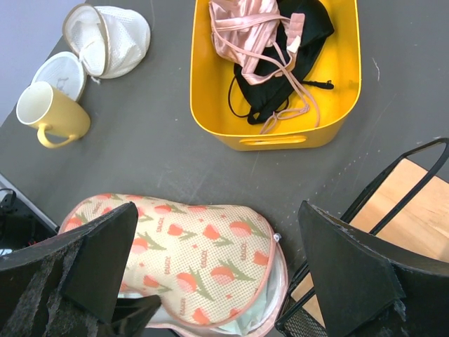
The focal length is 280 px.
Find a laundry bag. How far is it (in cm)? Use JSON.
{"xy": [212, 261], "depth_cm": 37.0}
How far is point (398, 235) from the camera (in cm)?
21.6
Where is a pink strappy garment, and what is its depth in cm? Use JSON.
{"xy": [245, 24], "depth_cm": 40.3}
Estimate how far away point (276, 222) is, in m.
0.41
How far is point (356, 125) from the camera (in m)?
0.41
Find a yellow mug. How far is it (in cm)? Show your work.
Position in the image: (44, 109)
Endpoints: (37, 129), (69, 97)
Apparent size = √((69 - 37)² + (129 - 97)²) = 45 px
True size ≈ 8.1 cm
Depth = focal length · true size / apparent size = 280 · 8.1 / 45 = 50.4 cm
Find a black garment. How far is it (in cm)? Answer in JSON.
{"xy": [267, 96], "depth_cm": 42.9}
